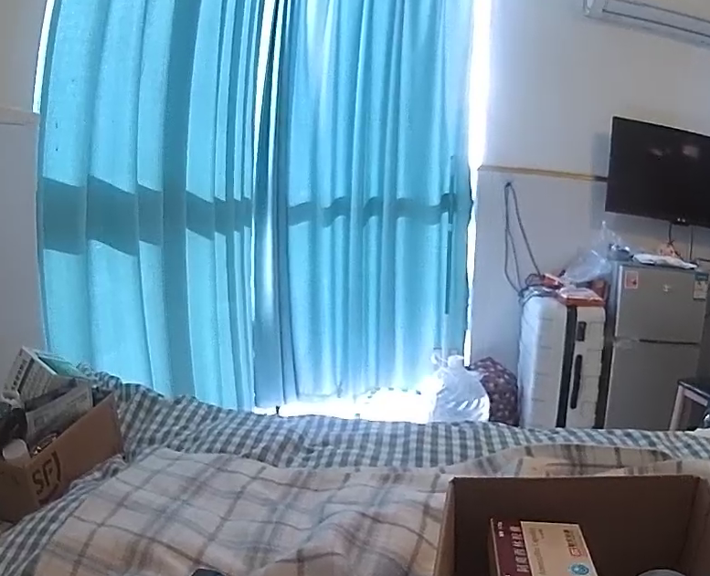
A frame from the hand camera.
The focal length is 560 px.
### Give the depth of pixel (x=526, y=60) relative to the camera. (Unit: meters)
I'd estimate 2.284 meters.

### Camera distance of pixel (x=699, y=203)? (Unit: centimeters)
It's roughly 218.0 centimeters from the lens.

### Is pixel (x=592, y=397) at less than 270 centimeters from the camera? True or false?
True.

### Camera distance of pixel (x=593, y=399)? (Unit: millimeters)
I'd estimate 1999 millimeters.

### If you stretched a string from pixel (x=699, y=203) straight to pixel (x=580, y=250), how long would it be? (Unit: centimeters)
Somewhere around 61.4 centimeters.

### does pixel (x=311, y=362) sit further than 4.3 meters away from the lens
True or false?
False.

